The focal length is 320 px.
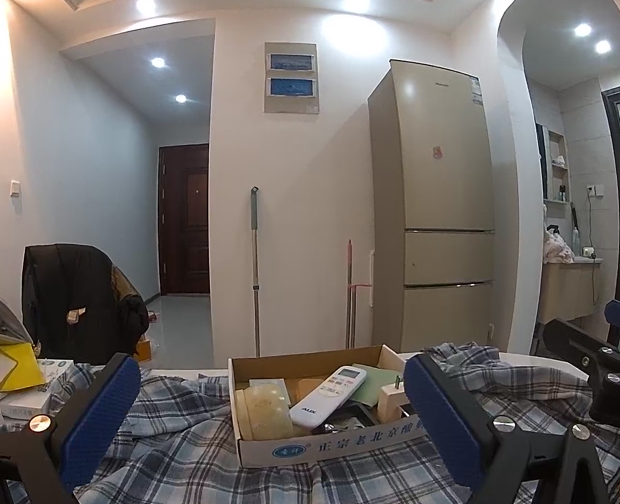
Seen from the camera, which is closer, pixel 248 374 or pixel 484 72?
pixel 248 374

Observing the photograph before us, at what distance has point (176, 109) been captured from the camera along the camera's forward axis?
339.6 cm

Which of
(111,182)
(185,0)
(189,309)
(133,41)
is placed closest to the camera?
(185,0)

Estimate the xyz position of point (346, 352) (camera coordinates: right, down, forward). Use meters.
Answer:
(0.057, 0.150, 0.459)

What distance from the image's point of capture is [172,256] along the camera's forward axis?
13.647 feet

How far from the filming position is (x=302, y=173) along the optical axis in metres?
1.760

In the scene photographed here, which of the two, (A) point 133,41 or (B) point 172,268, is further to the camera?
(B) point 172,268

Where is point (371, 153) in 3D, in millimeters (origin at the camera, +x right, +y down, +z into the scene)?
(371, -575, 1793)

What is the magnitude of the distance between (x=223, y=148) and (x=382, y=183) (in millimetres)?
903

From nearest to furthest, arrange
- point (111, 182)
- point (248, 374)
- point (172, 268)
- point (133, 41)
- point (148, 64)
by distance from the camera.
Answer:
point (248, 374) → point (133, 41) → point (148, 64) → point (111, 182) → point (172, 268)

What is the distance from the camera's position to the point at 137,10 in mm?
1419

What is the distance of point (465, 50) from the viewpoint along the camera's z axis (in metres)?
1.715

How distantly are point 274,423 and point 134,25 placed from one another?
8.058 feet

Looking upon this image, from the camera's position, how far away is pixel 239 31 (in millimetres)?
1653

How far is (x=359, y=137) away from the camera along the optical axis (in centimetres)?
178.4

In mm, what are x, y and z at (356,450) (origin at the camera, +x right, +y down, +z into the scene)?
(52, 197, 273)

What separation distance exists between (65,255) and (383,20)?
7.919ft

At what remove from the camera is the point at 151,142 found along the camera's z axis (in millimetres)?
3798

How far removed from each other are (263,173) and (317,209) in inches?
14.22

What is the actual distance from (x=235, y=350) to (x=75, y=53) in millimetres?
2531

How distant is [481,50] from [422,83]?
0.827 m

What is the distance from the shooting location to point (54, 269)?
108.2 cm

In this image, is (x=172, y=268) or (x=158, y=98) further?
(x=172, y=268)
